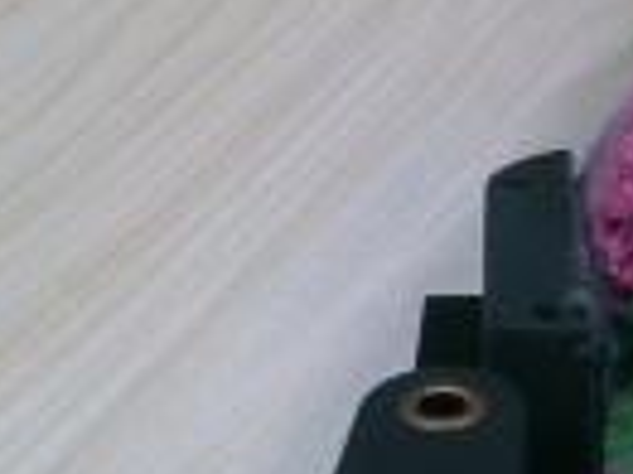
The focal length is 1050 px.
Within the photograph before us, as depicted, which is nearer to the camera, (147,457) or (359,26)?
(147,457)

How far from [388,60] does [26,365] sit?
11.7 cm

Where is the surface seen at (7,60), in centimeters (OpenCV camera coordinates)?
(-8.1, -4.8, 30.1)

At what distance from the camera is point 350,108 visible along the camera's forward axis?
0.274 metres

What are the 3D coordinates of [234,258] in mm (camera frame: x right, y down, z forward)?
(-18, 5, 251)

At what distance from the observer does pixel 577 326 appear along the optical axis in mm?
78

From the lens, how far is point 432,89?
27.5 cm

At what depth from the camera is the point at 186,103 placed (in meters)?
0.283

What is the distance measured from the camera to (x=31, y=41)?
0.304 metres

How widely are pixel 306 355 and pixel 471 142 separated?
0.070m

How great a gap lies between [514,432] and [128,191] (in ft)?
0.682

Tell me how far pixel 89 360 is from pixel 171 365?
0.059 feet

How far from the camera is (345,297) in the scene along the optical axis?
24.0 cm

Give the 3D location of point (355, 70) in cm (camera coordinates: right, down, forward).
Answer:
(1.1, -4.5, 28.2)

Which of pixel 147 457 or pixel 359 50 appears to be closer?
pixel 147 457

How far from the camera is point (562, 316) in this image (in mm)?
79

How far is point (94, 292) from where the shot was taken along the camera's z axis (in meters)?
0.251

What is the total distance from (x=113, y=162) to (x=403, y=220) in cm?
7.5

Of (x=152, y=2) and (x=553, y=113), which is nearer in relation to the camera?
(x=553, y=113)

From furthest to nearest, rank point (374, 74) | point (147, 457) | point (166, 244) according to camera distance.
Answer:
point (374, 74), point (166, 244), point (147, 457)

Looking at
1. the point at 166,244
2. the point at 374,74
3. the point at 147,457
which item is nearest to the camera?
the point at 147,457

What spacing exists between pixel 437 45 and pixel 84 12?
10.0 centimetres

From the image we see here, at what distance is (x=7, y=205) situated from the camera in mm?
270
